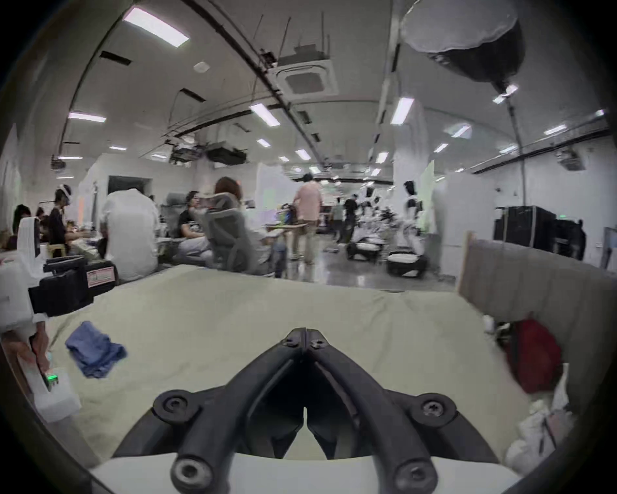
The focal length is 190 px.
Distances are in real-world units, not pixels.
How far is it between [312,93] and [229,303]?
373.9 cm

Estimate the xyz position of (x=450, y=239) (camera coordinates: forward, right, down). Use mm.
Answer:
(2443, 2295, -133)

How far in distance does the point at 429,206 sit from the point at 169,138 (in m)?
8.24

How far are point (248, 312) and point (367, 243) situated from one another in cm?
357.8

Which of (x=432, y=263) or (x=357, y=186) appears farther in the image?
(x=357, y=186)

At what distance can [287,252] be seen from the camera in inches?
80.17

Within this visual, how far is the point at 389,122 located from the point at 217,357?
7136 millimetres

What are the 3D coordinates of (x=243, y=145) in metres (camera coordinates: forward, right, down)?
(6.576, -2.659, -4.168)

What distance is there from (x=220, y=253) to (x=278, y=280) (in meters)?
0.55

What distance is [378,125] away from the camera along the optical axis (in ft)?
17.27

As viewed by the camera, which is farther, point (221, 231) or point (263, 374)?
point (221, 231)

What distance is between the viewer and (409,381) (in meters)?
0.35

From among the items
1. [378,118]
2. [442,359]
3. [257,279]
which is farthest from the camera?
[378,118]

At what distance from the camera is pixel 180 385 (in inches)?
11.43

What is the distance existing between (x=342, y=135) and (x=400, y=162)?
2662 mm

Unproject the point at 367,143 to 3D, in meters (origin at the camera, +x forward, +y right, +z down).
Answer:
(6.523, 2.372, -4.184)

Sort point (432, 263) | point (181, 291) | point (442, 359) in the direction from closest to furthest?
point (442, 359) → point (181, 291) → point (432, 263)

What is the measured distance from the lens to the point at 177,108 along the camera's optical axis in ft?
13.06

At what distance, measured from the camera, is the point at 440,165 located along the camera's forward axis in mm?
5019

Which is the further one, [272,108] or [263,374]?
[272,108]

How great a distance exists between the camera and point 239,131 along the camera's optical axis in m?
6.16

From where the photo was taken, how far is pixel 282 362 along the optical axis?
7.4cm

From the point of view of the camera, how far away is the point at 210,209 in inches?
42.84
